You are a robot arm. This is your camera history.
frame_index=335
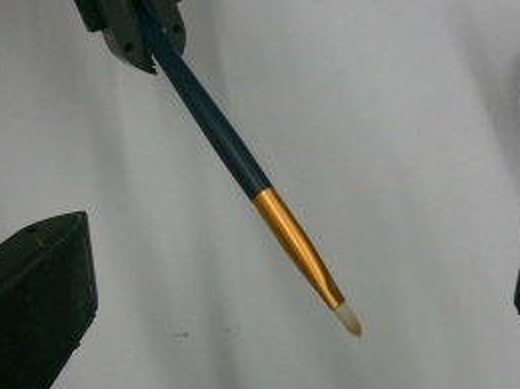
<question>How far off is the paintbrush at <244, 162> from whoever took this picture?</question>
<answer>4.7 inches</answer>
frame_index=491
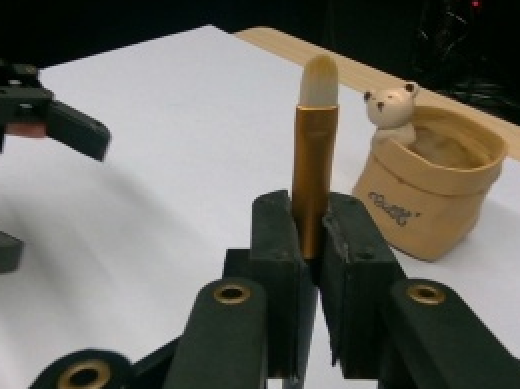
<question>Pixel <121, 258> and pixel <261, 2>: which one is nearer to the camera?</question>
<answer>pixel <121, 258></answer>
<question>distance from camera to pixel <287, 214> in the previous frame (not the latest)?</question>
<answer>4.5 inches</answer>
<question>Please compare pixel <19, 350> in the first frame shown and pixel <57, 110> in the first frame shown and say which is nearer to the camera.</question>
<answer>pixel <19, 350> in the first frame shown</answer>
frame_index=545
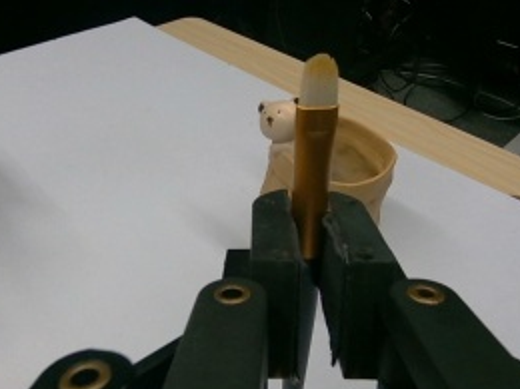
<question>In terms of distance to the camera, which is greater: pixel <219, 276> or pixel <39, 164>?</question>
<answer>pixel <39, 164></answer>
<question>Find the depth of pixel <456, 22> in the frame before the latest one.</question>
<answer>70.8 inches</answer>
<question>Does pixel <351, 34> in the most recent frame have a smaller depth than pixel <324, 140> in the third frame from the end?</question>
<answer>no</answer>
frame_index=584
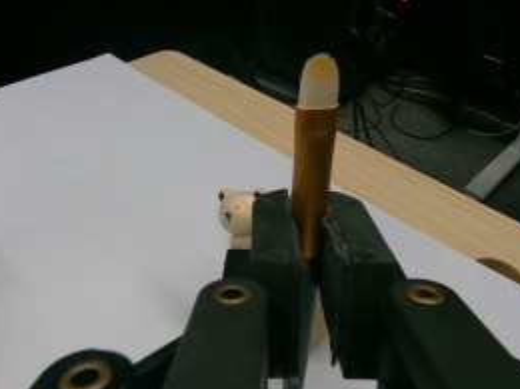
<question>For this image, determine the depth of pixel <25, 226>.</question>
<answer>14.2 inches</answer>
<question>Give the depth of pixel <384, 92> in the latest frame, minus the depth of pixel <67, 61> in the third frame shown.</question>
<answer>54.8 inches</answer>
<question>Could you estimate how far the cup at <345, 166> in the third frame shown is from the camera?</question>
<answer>12.1 inches</answer>
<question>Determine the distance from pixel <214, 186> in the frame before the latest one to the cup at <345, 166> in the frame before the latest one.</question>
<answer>4.3 inches</answer>
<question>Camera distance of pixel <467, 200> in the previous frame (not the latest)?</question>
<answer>13.5 inches</answer>
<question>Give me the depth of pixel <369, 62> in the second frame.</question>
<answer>65.4 inches</answer>
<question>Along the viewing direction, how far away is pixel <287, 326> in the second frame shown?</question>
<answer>2.9 inches</answer>
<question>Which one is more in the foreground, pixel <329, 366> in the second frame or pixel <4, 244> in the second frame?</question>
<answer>pixel <4, 244> in the second frame</answer>
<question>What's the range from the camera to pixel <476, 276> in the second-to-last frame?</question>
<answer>11.4 inches</answer>
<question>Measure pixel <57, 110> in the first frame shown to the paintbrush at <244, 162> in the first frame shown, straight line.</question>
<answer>4.8 inches</answer>
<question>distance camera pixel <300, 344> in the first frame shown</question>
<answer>7.3 inches</answer>
